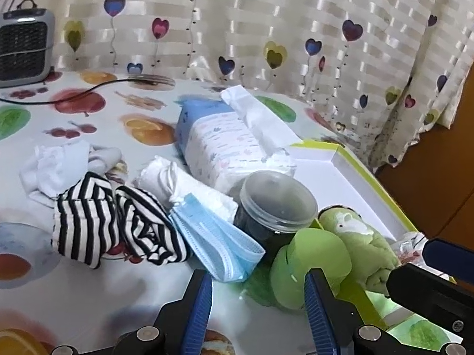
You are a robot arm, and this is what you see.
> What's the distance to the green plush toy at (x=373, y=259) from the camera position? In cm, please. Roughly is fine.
Approximately 23 centimeters.
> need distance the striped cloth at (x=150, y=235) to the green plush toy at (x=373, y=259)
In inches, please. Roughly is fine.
Roughly 7 inches in a straight line.
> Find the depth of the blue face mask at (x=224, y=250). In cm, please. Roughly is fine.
The blue face mask at (x=224, y=250) sits about 21 centimeters away.
